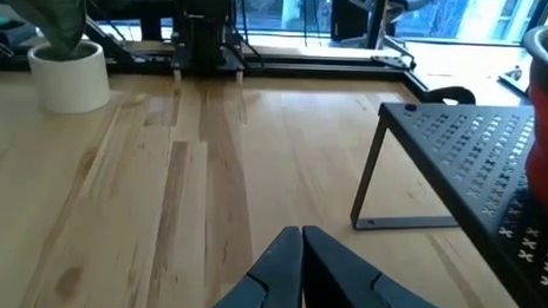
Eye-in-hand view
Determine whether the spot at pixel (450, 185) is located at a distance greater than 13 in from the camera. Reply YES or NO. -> NO.
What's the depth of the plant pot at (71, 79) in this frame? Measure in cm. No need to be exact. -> 51 cm.
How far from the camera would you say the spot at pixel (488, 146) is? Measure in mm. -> 272 mm.
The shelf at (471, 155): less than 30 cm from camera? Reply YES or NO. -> YES.
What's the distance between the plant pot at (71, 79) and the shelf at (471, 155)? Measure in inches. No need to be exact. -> 19 in.
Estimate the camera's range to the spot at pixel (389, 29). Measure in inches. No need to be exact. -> 138 in.
